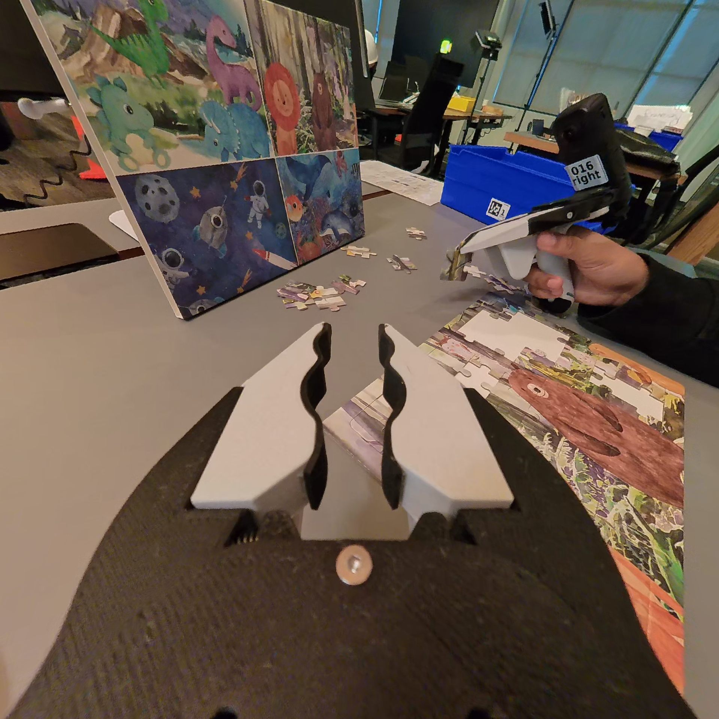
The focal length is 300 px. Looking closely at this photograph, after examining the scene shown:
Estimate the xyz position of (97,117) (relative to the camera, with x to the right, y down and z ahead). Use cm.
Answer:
(-16.4, -15.2, 18.9)

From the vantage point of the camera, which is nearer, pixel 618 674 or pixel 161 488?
pixel 618 674

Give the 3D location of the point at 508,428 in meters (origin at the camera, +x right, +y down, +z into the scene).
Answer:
(0.040, 0.019, 0.081)

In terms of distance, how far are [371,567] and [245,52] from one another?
36.9 centimetres

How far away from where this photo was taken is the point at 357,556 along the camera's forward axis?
0.171ft

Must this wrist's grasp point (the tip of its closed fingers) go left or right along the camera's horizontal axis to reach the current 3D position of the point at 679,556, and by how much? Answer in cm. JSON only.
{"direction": "right", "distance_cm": 19.3}

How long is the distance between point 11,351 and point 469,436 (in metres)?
0.315

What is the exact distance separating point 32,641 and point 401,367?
18.3 cm

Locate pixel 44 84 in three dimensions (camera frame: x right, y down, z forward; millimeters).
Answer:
(-194, -170, 186)

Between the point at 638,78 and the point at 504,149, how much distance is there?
6477 millimetres

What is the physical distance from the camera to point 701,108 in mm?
4199

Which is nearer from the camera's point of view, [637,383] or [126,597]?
[126,597]

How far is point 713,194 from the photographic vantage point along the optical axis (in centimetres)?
190.1

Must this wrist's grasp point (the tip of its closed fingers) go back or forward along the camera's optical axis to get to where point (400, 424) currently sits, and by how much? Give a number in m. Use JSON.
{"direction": "back", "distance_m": 0.070}

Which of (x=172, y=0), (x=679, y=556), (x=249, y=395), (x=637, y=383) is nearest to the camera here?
(x=249, y=395)

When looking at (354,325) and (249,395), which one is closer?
(249,395)

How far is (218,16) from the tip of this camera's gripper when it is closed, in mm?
282

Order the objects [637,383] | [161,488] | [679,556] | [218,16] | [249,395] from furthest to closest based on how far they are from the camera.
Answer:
1. [637,383]
2. [218,16]
3. [679,556]
4. [249,395]
5. [161,488]

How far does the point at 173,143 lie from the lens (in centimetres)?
22.6

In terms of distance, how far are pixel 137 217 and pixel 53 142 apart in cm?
394.3

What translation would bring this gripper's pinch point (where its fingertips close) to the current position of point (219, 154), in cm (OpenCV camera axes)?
(-11.9, -16.1, 10.5)

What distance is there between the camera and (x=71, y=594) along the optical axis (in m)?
0.132

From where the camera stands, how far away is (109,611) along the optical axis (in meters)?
0.048

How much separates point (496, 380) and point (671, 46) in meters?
7.179

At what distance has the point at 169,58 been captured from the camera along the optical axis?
0.212 meters

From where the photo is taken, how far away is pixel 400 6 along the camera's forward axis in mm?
4493

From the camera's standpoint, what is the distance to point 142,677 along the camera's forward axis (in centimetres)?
3.9
